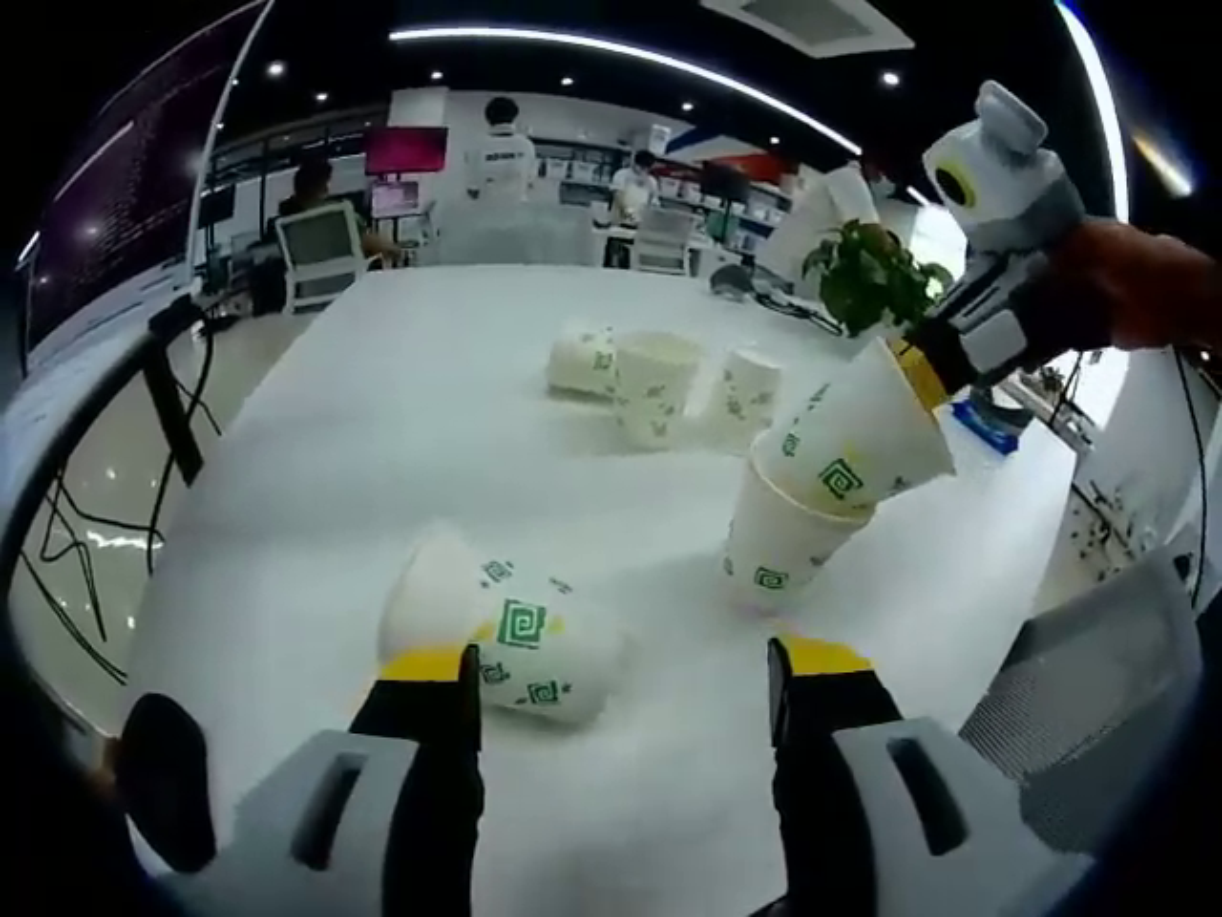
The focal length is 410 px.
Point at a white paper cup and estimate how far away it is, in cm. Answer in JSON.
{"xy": [583, 354], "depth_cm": 36.1}
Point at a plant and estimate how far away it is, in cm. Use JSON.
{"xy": [871, 277], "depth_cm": 62.2}
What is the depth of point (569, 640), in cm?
12.8
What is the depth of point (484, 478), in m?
0.278
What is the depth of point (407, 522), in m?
0.231
